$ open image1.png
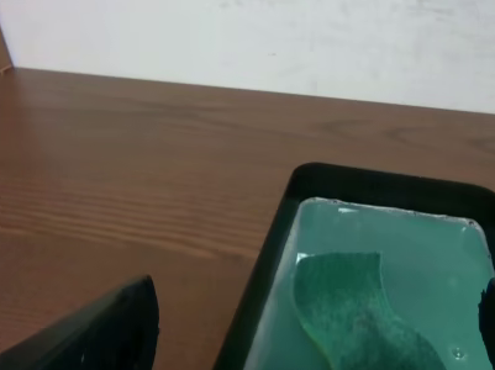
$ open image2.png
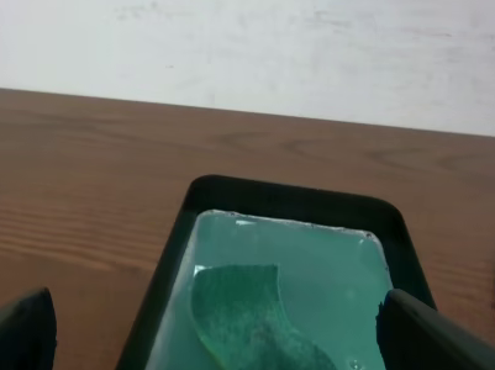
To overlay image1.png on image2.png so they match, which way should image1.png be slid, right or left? Left.
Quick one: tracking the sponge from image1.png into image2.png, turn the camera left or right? Left.
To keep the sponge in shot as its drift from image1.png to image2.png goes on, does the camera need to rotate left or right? Left.
